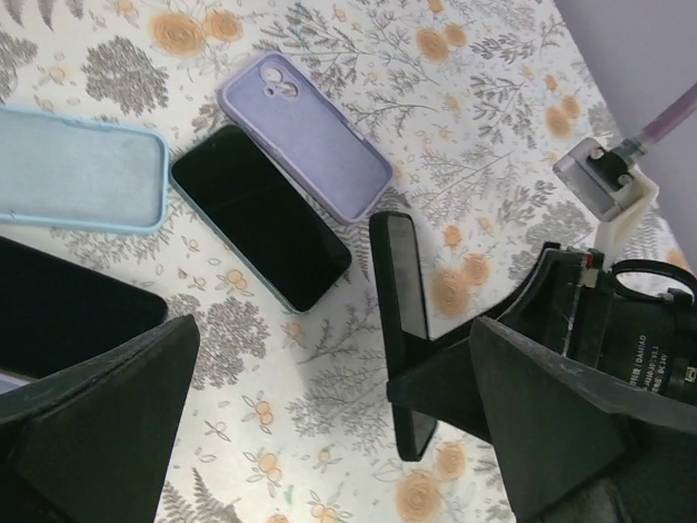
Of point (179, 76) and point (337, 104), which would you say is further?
point (337, 104)

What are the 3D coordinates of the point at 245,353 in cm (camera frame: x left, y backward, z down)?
(7.4, -33.8, 6.5)

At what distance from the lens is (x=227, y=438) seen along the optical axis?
12.51 inches

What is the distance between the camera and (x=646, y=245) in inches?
23.21

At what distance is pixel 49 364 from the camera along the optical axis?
0.276 m

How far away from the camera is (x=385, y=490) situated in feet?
1.181

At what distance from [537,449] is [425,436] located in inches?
8.01

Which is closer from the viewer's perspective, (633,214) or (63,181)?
(633,214)

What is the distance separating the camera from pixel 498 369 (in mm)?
122

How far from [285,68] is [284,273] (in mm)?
183

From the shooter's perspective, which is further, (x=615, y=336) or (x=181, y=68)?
(x=181, y=68)

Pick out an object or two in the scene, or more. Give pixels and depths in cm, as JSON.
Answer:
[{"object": "light blue case", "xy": [28, 163], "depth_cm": 30.2}, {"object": "lavender case", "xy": [306, 135], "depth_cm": 40.2}, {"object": "bare black phone", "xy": [261, 219], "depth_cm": 36.1}]

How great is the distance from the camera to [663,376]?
228mm

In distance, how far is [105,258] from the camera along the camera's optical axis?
31.1cm

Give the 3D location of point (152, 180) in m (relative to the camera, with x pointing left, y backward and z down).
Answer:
(0.139, -0.335, -0.057)

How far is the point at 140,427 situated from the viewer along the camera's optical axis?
4.27 inches

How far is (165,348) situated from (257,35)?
360mm

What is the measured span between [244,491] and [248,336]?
0.103 m
